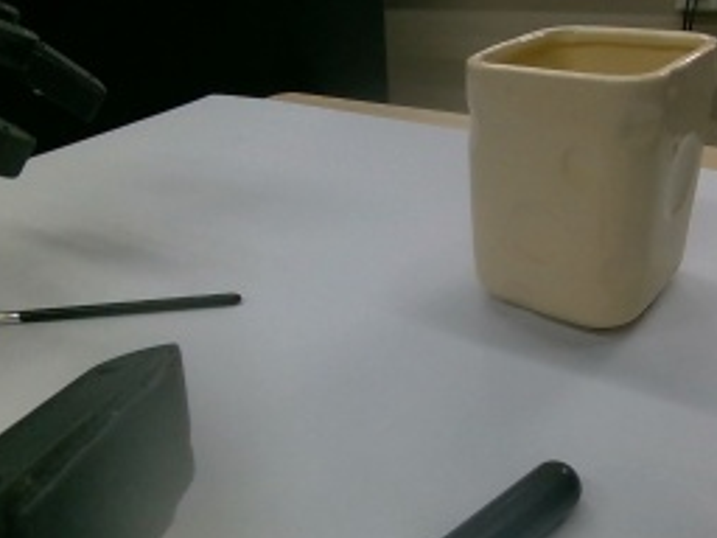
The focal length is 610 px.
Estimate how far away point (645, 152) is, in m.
0.21
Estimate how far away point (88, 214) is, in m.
0.43
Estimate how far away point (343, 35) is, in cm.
129.4
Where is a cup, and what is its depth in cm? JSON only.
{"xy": [586, 93], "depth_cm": 20.8}
